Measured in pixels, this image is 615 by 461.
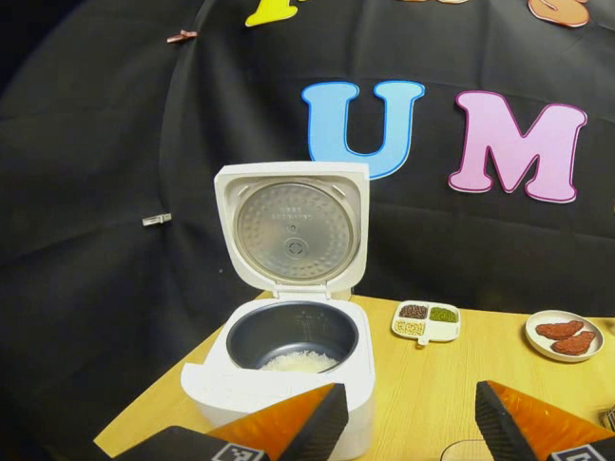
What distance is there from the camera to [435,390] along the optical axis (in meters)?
0.424

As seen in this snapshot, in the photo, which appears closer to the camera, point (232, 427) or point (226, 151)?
point (232, 427)

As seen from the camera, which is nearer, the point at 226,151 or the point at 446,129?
the point at 446,129

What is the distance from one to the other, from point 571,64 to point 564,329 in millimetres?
799

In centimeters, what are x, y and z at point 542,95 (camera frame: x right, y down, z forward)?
(54.0, -41.0, 51.9)

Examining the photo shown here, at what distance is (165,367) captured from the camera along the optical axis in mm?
953

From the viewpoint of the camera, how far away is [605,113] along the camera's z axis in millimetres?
445

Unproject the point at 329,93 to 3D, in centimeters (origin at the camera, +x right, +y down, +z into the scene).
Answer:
(3.1, -41.0, 73.7)

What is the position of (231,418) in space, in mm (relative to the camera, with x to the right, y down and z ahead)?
(-104, 223, 269)

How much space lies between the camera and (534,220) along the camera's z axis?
61.5 cm

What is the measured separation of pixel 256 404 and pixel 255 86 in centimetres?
87.2

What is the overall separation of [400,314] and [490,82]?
701 mm

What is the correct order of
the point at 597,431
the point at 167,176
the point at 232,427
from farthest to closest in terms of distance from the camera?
the point at 167,176
the point at 232,427
the point at 597,431

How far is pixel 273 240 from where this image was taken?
498mm

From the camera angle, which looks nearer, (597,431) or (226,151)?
(597,431)

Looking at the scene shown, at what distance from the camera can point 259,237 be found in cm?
49.8

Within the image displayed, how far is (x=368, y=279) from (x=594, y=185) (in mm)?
708

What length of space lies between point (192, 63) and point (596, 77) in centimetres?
122.8

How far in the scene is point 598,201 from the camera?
1.706ft

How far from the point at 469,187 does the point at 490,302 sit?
38.0cm

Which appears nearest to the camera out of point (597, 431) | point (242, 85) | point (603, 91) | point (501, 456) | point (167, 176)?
point (597, 431)

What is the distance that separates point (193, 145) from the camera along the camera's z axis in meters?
0.919

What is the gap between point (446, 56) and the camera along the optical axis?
23.45 inches
